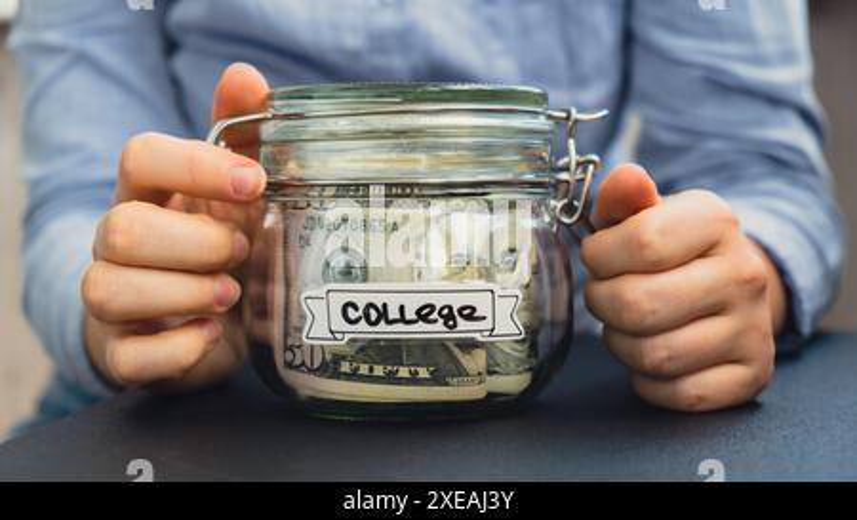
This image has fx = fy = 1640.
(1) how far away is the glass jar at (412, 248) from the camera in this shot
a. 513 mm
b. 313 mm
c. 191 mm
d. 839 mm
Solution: a
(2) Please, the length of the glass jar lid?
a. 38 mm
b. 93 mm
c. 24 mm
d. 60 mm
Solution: b
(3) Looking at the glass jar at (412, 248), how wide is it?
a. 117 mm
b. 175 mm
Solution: a
